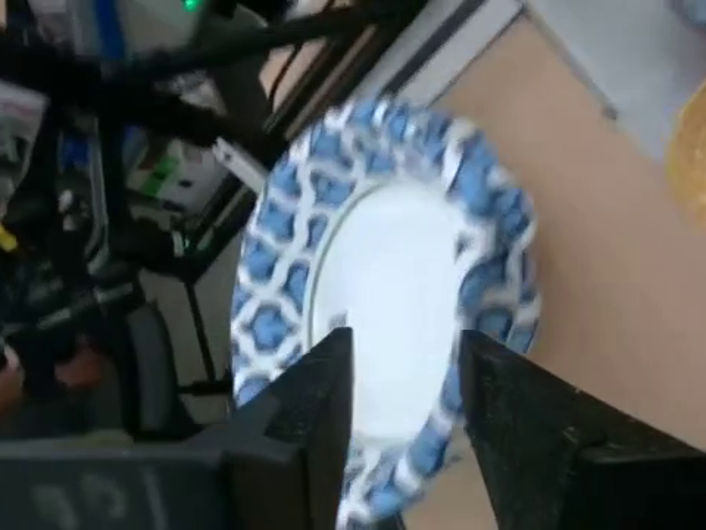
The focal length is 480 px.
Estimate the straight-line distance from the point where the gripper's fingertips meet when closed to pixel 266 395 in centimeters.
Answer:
4.4

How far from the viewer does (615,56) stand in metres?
0.357

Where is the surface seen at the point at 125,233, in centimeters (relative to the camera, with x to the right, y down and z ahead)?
(-28.8, -4.0, 60.5)

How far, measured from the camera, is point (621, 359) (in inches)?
7.84

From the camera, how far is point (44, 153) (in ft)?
1.915

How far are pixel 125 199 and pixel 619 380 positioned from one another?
609mm

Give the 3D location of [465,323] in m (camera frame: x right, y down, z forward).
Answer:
(0.039, 0.020, 0.165)

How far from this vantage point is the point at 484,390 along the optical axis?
0.284 ft

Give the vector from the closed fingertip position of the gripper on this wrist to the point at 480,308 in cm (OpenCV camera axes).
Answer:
(3.3, -0.4, 5.7)

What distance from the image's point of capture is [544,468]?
0.066 m

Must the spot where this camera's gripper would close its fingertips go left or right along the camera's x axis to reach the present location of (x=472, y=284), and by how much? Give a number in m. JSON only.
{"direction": "right", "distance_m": 0.030}

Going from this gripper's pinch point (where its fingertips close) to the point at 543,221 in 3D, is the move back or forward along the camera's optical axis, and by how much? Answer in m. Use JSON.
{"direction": "forward", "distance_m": 0.120}

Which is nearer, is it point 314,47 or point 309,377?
point 309,377

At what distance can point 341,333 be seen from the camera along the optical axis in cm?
10.2

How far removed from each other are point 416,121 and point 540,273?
3.66 inches

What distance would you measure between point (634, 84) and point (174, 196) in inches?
78.99

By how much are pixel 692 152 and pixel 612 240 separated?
5.89 inches

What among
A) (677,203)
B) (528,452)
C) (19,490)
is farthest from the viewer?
(677,203)

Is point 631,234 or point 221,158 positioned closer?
point 631,234

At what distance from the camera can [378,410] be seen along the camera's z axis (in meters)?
0.216

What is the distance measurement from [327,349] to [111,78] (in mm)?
419

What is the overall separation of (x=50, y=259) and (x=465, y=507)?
19.00 inches

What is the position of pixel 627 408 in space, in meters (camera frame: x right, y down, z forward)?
(0.114, 0.060, 0.195)

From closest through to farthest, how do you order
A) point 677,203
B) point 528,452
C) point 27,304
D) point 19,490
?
point 19,490 < point 528,452 < point 677,203 < point 27,304

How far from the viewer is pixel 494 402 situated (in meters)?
0.082

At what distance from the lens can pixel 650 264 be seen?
0.194 metres
